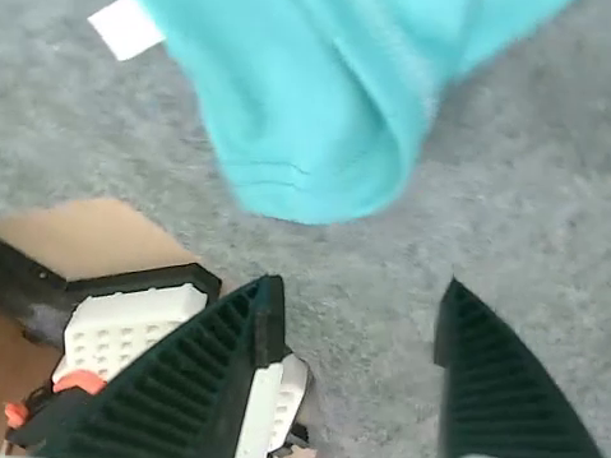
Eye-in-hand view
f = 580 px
<question>The little white tag at (128,26) vs the spot at (477,221), which is nearer the lens?</question>
<answer>The little white tag at (128,26)</answer>
<question>Next: the spot at (366,86) or the spot at (333,343), which is closer to the camera?</question>
<answer>The spot at (366,86)</answer>
<question>How much distance separates the camera from the spot at (589,86)?</question>
<answer>16.5 cm</answer>
<question>please estimate depth for the spot at (148,365)</question>
<answer>10.2 cm</answer>
<question>Would you say the spot at (248,222) lies more than 30 cm from where the camera is? Return a boolean.</question>
<answer>False</answer>
<question>How much distance separates the camera from the spot at (254,28)?</question>
<answer>15.6 cm</answer>
